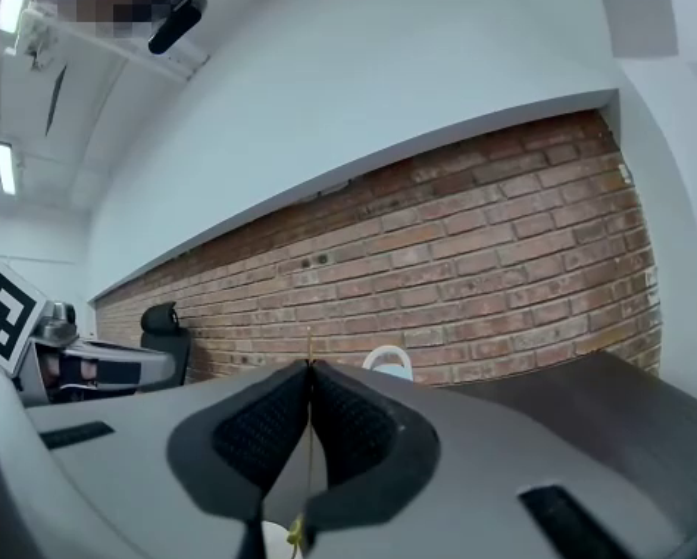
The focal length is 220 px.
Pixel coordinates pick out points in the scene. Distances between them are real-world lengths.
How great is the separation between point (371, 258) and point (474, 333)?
1.179 feet

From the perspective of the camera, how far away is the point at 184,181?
2.880 ft

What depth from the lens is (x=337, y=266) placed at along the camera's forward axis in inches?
28.34

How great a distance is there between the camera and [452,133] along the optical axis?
486 millimetres

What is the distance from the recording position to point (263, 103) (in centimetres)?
67.7

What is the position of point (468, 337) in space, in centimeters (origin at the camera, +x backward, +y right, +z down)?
(-57.8, 32.5, 16.1)

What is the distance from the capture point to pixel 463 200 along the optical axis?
574 mm

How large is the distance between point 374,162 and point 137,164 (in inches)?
81.65

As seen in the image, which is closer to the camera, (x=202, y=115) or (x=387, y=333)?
(x=387, y=333)

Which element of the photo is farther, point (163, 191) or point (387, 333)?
point (163, 191)

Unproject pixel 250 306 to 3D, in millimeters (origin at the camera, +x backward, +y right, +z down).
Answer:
(-866, -400, 120)

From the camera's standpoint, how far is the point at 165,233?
3.093 ft

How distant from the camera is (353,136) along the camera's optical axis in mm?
549

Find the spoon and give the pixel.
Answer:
(311, 436)

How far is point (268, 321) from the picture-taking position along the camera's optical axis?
2.726ft

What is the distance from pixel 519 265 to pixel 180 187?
144.6cm

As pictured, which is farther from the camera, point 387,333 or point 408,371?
point 387,333

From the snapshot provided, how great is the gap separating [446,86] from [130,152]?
2.764 metres
